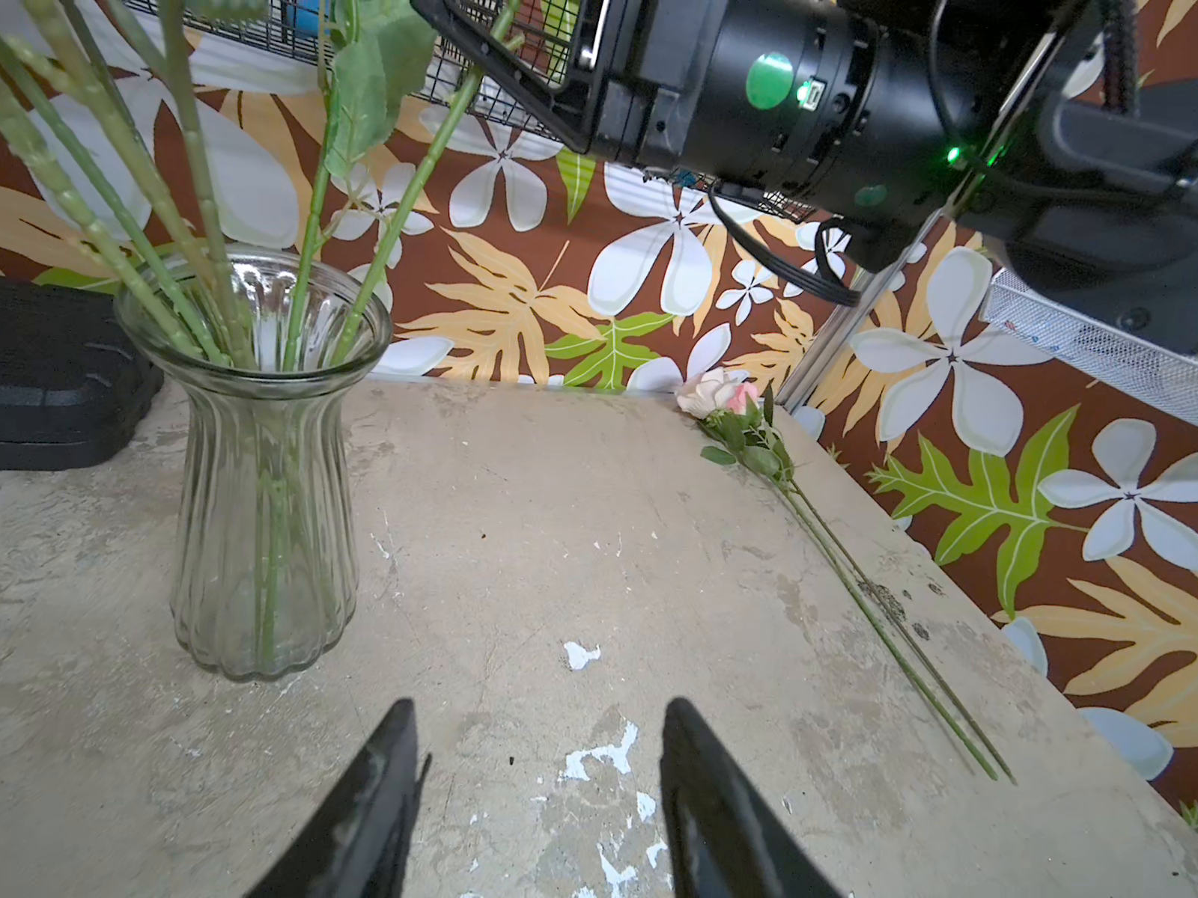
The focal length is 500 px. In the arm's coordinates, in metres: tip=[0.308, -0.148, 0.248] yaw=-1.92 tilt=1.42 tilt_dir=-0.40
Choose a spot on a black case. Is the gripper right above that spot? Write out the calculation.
Black case: pixel (7, 376)
Spot straight below the gripper: below the image
Error right in the image ≈ -0.302 m
Error up in the image ≈ 0.232 m
Image right, in the arm's axes = (cos(yaw), sin(yaw)) = (cos(-1.92), sin(-1.92)) = (-0.342, -0.940)
Image up, in the arm's axes = (-sin(yaw), cos(yaw)) = (0.940, -0.342)
Move = error right × image right + error up × image up = -0.302 × (-0.342, -0.940) + 0.232 × (0.940, -0.342) = (0.321, 0.205) m
New position = tip + move = (0.308, -0.148) + (0.321, 0.205) = (0.629, 0.057) m
Distance to move = √(0.321² + 0.205²) = 0.381 m
Lined up (within 0.02 m)? 0.381 ≥ 0.02, so no
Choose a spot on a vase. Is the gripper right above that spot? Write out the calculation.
Vase: pixel (262, 593)
Spot straight below the gripper: below the image
Error right in the image ≈ -0.100 m
Error up in the image ≈ 0.121 m
Image right, in the arm's axes = (cos(yaw), sin(yaw)) = (cos(-1.92), sin(-1.92)) = (-0.342, -0.940)
Image up, in the arm's axes = (-sin(yaw), cos(yaw)) = (0.940, -0.342)
Move = error right × image right + error up × image up = -0.100 × (-0.342, -0.940) + 0.121 × (0.940, -0.342) = (0.148, 0.053) m
New position = tip + move = (0.308, -0.148) + (0.148, 0.053) = (0.456, -0.095) m
Distance to move = √(0.148² + 0.053²) = 0.157 m
Lined up (within 0.02 m)? 0.157 ≥ 0.02, so no
